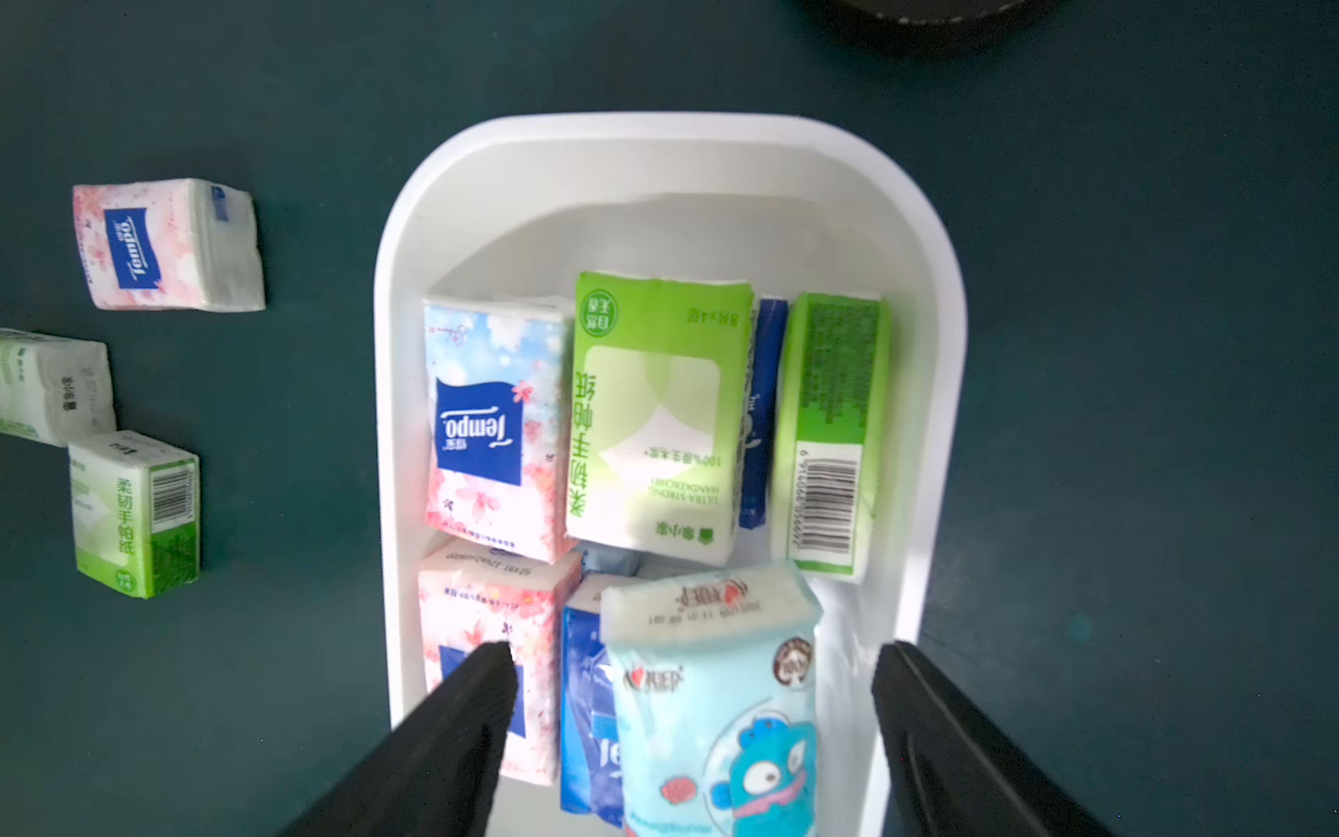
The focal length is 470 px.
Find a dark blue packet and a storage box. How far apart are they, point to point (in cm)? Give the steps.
Dark blue packet: at (765, 406), depth: about 14.4 cm
Storage box: at (653, 137), depth: about 12.6 cm
Offset across the image: about 7.5 cm
Depth offset = 14.4 - 12.6 = 1.8 cm
Distance = sqrt(offset across the image^2 + depth offset^2) = sqrt(7.5^2 + 1.8^2) = 7.7 cm
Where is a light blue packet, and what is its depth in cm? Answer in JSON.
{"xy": [716, 709], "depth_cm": 11.9}
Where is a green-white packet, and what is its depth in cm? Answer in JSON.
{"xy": [660, 413], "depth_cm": 13.6}
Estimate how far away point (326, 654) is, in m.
0.267
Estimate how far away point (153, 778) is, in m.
0.321
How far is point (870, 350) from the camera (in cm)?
13.0
